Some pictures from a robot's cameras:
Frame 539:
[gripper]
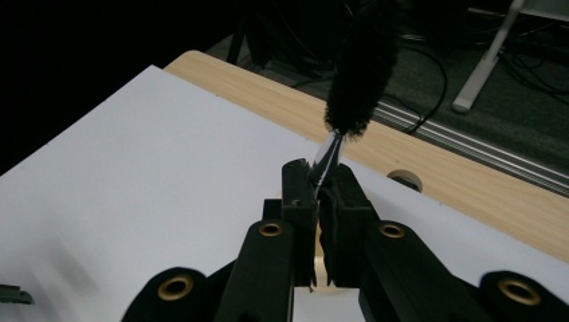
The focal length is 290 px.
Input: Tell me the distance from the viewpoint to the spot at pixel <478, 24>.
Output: 60.8 inches
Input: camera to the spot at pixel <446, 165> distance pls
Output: 16.0 inches
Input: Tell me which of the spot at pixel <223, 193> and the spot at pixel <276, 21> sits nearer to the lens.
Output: the spot at pixel <223, 193>
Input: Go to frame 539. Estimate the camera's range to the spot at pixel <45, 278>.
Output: 15.1 inches
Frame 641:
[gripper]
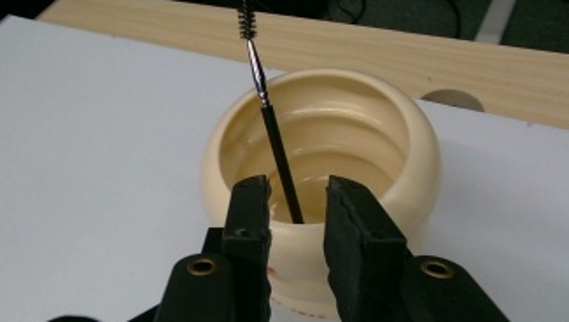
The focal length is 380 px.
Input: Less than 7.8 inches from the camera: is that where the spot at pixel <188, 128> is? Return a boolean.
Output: false
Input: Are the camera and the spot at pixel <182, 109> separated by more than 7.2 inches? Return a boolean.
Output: true
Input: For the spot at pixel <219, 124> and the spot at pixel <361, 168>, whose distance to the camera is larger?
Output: the spot at pixel <361, 168>
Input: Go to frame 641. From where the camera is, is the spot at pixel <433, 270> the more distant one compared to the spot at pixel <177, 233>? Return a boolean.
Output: false
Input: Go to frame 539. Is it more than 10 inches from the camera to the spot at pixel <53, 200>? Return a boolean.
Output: true
